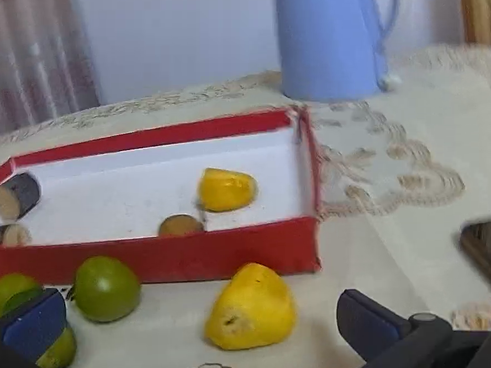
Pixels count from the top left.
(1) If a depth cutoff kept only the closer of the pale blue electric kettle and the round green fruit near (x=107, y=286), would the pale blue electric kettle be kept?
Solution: no
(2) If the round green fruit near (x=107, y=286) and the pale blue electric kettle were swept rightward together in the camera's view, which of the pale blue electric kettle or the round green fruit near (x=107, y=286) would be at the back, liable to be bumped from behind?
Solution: the round green fruit
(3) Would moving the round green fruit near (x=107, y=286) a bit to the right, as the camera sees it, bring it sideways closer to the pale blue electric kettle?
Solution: yes
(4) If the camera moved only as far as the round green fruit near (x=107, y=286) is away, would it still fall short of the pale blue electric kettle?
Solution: yes
